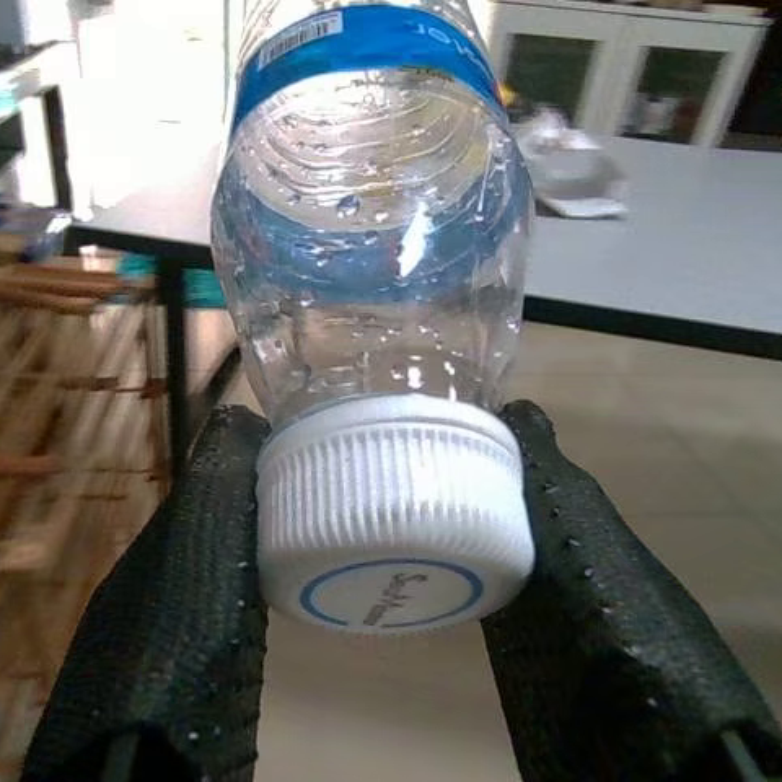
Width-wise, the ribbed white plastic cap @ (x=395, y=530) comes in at 2.7 centimeters.
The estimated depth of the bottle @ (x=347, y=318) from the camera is 8.6 centimeters.
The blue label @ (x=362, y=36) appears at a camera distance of 10.2 centimeters.
